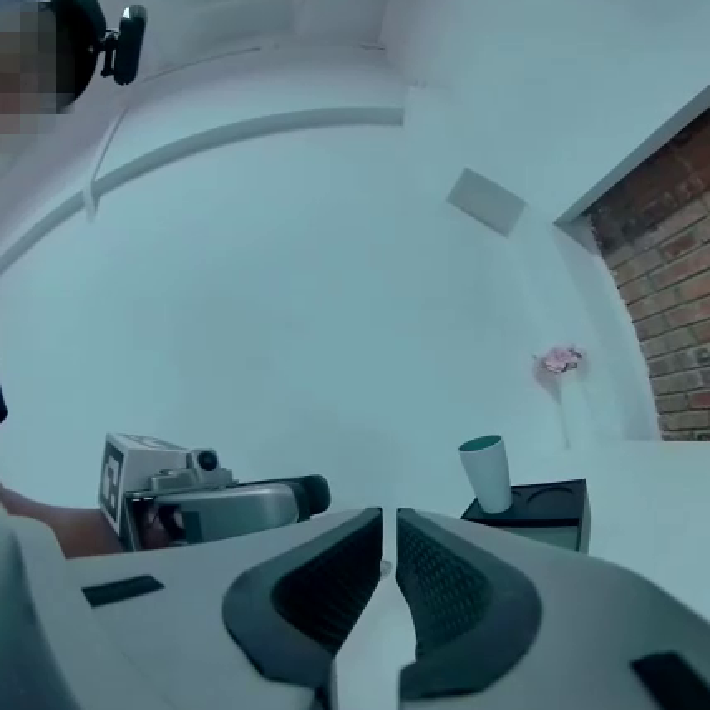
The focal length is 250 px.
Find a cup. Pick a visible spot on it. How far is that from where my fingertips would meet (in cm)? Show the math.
Where the fingertips would meet: at (378, 496), depth ≈ 10.7 cm
Cup: at (485, 473), depth ≈ 37.2 cm
Forward = object depth - fingertip depth = 37.2 - 10.7 = 26.5 cm
Right of the fingertips ≈ 15.2 cm
Down from the fingertips ≈ 9.8 cm
Straight-line distance = √(forward² + right² + down²) = √(26.5² + 15.2² + 9.8²) = 32.1 cm
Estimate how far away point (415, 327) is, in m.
0.61
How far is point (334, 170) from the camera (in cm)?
63.6
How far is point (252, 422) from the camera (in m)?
0.49
